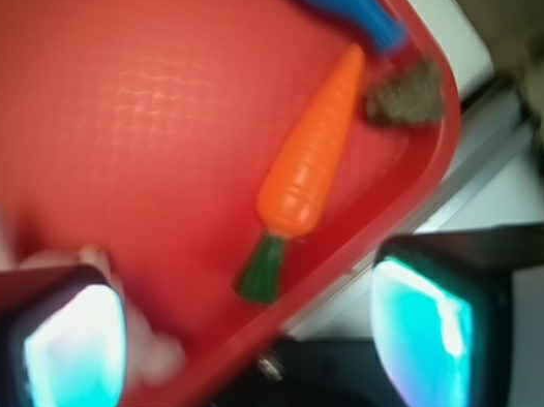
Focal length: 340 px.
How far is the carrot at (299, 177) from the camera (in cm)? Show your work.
True span ≈ 13.0 cm
Endpoints: (253, 301), (348, 47)
Span in pixels = √((348 - 253)² + (301 - 47)²) = 271 px
Distance = focal length · true span / span in pixels = 340 · 13.0 / 271 = 16.3 cm
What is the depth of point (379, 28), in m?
0.159
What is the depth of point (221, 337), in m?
0.162
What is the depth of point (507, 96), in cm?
18.7
